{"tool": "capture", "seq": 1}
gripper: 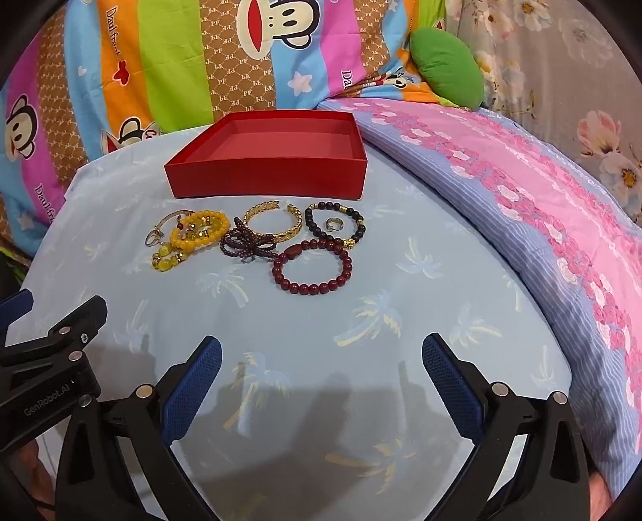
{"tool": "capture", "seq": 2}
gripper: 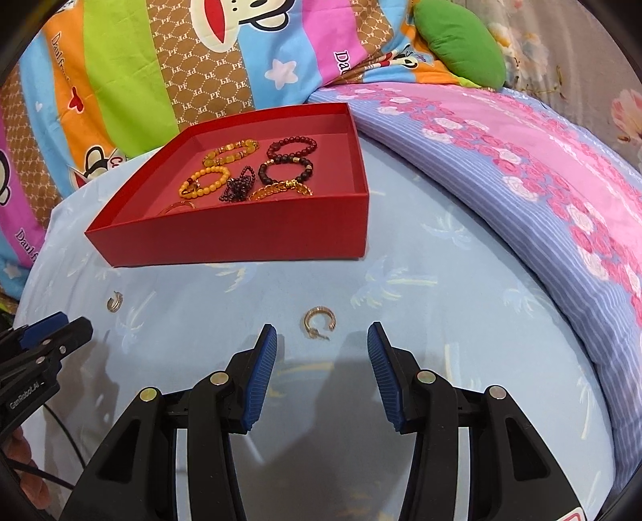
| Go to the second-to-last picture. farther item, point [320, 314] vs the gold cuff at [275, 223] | the gold cuff at [275, 223] |
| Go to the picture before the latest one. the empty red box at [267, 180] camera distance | 26 centimetres |
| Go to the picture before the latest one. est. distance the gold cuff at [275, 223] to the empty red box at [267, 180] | 5 centimetres |
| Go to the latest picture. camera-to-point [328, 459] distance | 9 centimetres |
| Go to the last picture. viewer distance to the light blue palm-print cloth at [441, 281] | 15 centimetres |
